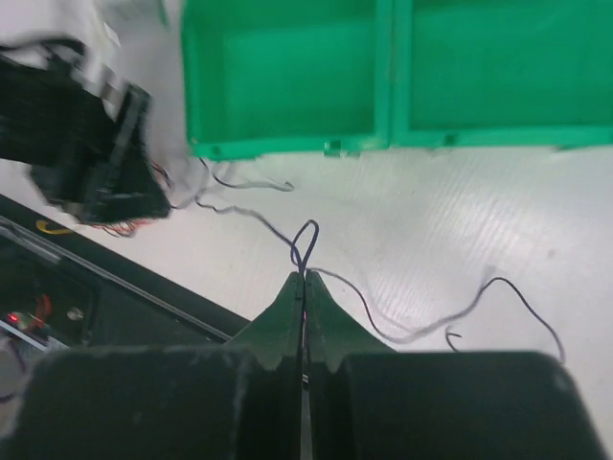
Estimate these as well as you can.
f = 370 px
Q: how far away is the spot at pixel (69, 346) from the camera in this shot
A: 447 mm
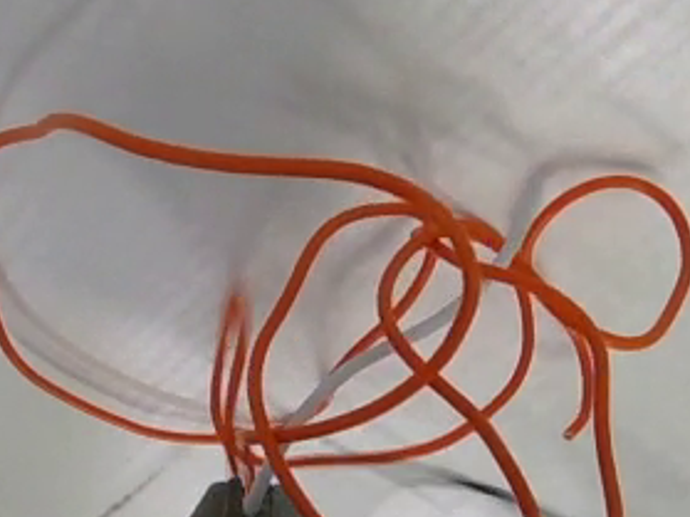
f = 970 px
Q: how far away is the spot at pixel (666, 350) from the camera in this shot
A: 175 mm
